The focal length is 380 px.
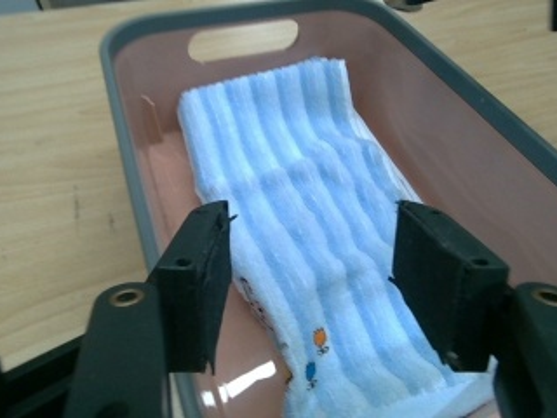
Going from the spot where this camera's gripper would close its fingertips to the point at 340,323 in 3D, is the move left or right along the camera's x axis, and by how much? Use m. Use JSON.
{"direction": "right", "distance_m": 0.024}

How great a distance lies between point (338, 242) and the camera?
0.715 feet

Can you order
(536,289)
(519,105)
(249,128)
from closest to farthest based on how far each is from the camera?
(536,289), (249,128), (519,105)

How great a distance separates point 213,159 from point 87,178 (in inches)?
3.69

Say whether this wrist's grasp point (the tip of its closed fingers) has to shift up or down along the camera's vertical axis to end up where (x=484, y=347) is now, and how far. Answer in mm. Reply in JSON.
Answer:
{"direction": "down", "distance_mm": 21}

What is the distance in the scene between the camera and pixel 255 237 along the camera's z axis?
0.219 meters

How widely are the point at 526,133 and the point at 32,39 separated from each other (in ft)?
1.391

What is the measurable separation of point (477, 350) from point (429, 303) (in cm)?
1.3

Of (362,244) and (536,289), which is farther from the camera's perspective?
(362,244)

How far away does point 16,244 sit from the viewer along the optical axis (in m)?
0.228

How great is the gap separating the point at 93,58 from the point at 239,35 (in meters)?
0.146

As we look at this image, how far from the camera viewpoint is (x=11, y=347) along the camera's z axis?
0.633ft

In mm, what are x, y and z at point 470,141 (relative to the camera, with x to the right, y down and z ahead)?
(113, -40, 223)

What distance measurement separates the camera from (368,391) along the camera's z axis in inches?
7.13

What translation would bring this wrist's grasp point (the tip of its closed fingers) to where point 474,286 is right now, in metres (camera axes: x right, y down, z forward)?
(0.029, 0.008, -0.040)

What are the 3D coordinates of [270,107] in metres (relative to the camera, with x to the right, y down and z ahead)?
(-0.006, -0.074, 0.276)

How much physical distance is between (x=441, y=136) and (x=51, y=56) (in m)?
0.347

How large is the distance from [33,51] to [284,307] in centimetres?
34.4

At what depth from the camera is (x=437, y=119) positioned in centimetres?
24.2

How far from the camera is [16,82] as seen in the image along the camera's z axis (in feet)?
1.051

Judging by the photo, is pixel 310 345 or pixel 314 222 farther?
pixel 314 222

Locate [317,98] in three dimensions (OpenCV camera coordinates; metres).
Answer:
(0.029, -0.082, 0.280)

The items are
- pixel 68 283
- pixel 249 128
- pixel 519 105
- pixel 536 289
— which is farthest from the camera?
pixel 519 105

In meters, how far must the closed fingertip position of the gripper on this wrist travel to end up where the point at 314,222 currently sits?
0.113

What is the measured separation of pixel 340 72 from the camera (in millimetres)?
276

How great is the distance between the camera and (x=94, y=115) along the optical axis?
303 mm
